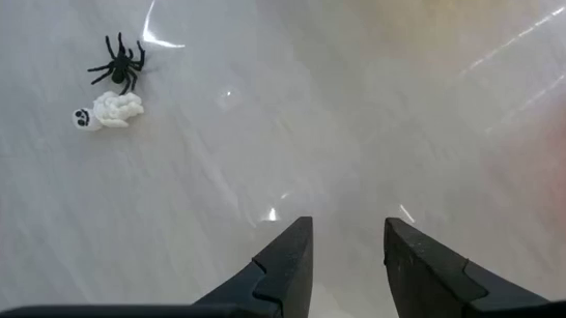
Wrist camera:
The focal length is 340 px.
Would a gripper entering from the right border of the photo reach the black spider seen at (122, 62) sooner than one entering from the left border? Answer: No.
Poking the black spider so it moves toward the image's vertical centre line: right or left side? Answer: Left.
